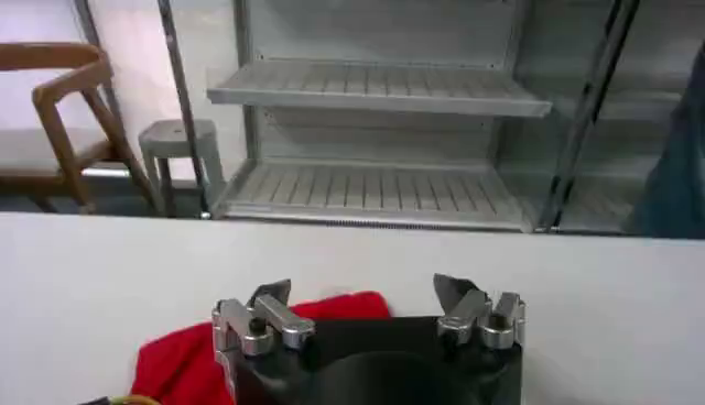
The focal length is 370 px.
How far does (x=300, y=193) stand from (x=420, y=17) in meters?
0.695

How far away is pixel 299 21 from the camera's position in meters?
1.192

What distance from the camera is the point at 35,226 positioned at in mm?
313

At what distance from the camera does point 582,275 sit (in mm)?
278

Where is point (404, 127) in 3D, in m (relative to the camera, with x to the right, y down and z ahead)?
(0.175, -0.299, 1.325)

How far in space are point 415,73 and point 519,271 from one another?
3.302 ft

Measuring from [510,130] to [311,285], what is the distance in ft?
3.817

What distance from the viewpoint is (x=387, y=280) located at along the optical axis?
0.268m

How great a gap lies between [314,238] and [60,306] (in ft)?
0.590

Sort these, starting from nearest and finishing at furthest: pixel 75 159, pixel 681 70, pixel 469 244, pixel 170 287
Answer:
pixel 170 287
pixel 469 244
pixel 681 70
pixel 75 159

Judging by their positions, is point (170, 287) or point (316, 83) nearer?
point (170, 287)

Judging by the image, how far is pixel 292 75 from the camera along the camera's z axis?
1.098m

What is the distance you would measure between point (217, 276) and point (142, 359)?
74 millimetres

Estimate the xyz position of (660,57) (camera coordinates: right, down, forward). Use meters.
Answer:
(0.673, -0.336, 0.800)

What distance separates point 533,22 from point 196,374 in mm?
1266

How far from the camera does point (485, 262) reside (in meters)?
0.288

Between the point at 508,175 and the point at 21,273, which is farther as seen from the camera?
the point at 508,175

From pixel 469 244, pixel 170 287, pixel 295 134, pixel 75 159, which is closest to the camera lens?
pixel 170 287

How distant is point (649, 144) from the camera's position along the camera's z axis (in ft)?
2.864

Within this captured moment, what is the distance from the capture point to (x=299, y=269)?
0.275 m

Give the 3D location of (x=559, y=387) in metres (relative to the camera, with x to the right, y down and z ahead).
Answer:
(0.111, 0.098, 0.198)

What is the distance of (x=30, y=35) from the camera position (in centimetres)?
151.2

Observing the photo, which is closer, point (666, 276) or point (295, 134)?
point (666, 276)
